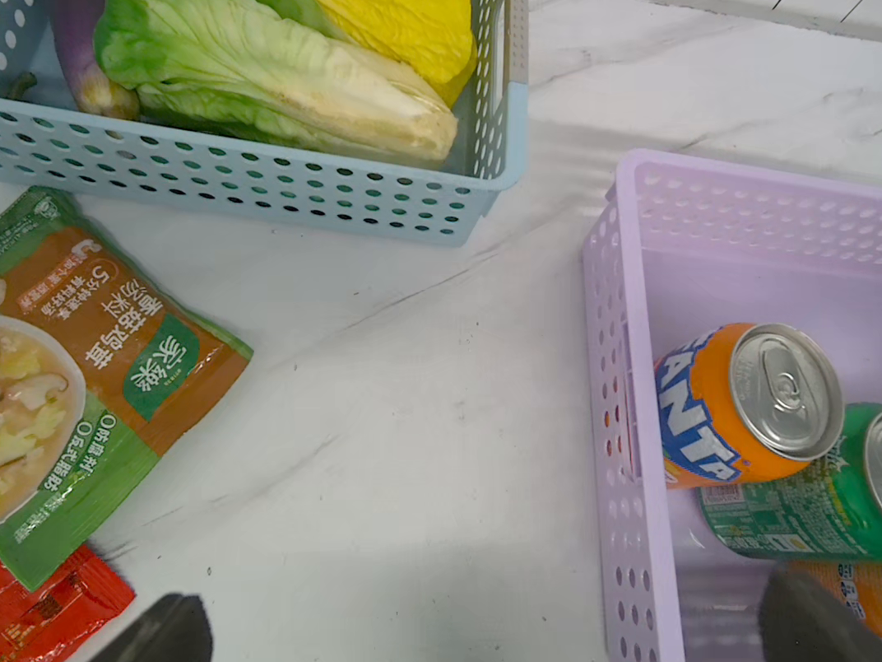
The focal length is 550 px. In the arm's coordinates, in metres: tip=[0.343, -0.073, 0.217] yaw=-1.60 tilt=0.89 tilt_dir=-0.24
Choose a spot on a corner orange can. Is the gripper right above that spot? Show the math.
Corner orange can: pixel (746, 386)
Spot straight below the gripper: (357, 568)
Error right in the image ≈ 0.144 m
Error up in the image ≈ 0.065 m
Image right, in the arm's axes = (cos(yaw), sin(yaw)) = (cos(-1.60), sin(-1.60)) = (-0.029, -1.000)
Image up, in the arm's axes = (-sin(yaw), cos(yaw)) = (1.000, -0.029)
Move = error right × image right + error up × image up = 0.144 × (-0.029, -1.000) + 0.065 × (1.000, -0.029) = (0.061, -0.146) m
New position = tip + move = (0.343, -0.073) + (0.061, -0.146) = (0.404, -0.219) m
Distance to move = √(0.061² + (-0.146)²) = 0.158 m
Lined up (within 0.02 m)? 0.158 ≥ 0.02, so no
